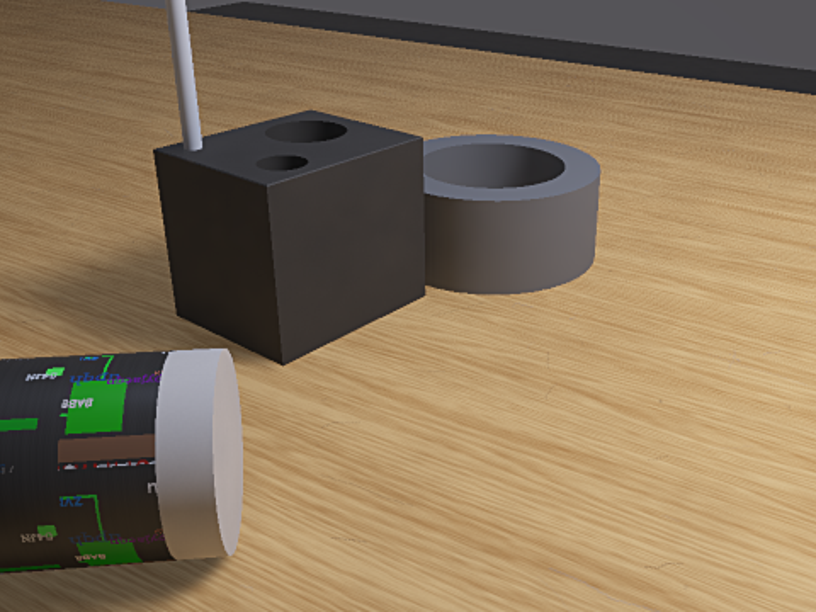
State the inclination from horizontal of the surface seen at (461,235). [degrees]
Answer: 90
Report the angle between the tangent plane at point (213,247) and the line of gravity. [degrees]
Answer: 0
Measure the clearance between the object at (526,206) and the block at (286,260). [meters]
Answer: 0.009
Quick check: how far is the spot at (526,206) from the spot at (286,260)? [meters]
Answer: 0.120
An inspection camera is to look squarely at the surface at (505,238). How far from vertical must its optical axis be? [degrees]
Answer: 90
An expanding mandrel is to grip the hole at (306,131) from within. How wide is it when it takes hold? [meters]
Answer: 0.037
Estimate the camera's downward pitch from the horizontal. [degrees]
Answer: 26
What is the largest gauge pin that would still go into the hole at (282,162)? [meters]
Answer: 0.021
